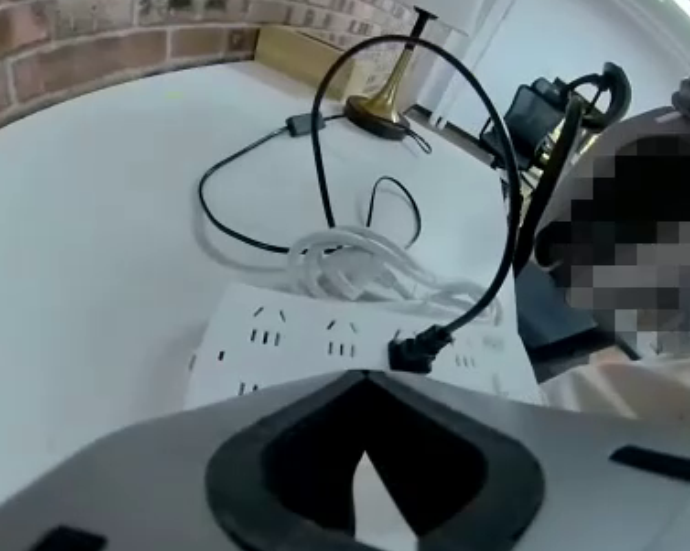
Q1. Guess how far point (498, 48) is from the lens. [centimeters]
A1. 219.8 centimeters

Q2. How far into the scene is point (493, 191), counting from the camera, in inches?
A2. 18.7 inches

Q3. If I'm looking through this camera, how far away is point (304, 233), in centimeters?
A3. 23.8 centimeters

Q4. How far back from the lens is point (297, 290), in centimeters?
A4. 17.7 centimeters

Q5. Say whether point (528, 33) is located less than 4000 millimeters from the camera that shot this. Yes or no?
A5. yes

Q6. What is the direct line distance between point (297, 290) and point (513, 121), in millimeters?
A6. 2958 millimeters

